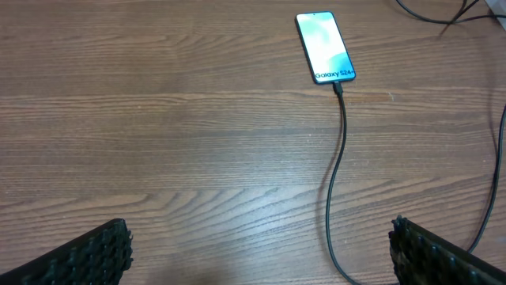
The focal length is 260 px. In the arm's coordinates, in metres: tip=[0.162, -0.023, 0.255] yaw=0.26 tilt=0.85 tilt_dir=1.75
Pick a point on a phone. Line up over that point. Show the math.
Phone: pixel (329, 59)
Spot straight below the gripper: (234, 244)
Gap right in the image ≈ 0.158 m
Gap up in the image ≈ 0.305 m
Image right, in the arm's axes = (cos(yaw), sin(yaw)) = (cos(0.26), sin(0.26)) = (0.966, 0.257)
Image up, in the arm's axes = (-sin(yaw), cos(yaw)) = (-0.257, 0.966)
Move = gap right × image right + gap up × image up = 0.158 × (0.966, 0.257) + 0.305 × (-0.257, 0.966) = (0.074, 0.335) m
New position = tip + move = (0.162, -0.023) + (0.074, 0.335) = (0.236, 0.312) m
Length of the move = √(0.074² + 0.335²) = 0.343 m
Lined up already (within 0.02 m)? 0.343 ≥ 0.02, so no
